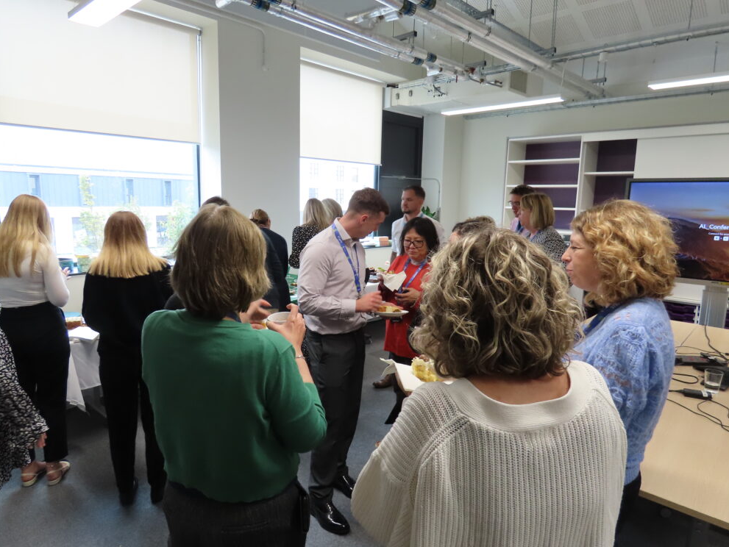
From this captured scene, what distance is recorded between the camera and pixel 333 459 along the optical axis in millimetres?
2228

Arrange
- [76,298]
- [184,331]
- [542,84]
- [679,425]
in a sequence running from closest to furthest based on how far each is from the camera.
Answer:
[184,331]
[679,425]
[76,298]
[542,84]

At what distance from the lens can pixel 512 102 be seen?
565 cm

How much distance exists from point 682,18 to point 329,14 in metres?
3.98

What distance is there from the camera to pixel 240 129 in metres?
4.69

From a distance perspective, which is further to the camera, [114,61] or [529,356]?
[114,61]

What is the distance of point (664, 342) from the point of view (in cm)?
109

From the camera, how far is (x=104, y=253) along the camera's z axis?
6.80ft

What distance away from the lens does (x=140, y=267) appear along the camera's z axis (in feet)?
6.88

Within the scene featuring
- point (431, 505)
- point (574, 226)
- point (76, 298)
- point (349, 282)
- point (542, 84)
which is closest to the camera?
point (431, 505)

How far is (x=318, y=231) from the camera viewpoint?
4289 mm

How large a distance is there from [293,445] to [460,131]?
284 inches

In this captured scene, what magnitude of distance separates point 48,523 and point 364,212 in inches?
83.9

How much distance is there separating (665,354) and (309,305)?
143 centimetres

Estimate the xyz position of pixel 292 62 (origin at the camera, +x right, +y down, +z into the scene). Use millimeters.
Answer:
(-785, -2293, 4999)

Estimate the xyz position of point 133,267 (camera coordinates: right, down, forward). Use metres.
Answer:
(-1.05, -0.02, 2.08)

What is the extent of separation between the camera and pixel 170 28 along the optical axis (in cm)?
437

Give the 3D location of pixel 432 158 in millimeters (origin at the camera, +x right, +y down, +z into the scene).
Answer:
(1097, -1866, 7452)

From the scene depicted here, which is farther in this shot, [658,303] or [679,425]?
[679,425]

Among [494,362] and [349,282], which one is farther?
[349,282]

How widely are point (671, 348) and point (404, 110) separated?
6.44m

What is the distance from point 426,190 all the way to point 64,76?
16.8 feet

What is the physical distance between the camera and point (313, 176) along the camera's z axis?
6.14 metres
